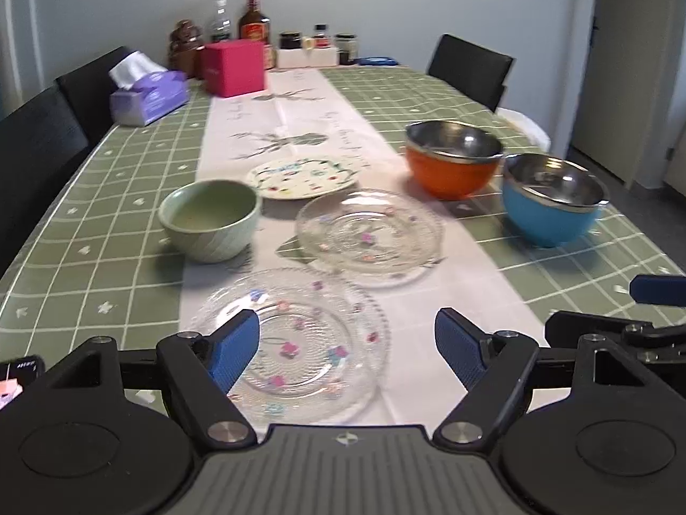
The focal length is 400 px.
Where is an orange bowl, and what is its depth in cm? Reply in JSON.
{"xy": [452, 157], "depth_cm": 43.3}
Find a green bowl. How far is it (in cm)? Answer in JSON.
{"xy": [203, 210], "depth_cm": 40.0}
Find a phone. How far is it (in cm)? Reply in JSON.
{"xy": [19, 372], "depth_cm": 22.2}
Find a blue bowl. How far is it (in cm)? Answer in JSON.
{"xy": [541, 210], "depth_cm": 36.8}
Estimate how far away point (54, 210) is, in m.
0.436
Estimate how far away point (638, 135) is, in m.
2.069
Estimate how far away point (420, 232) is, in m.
0.426
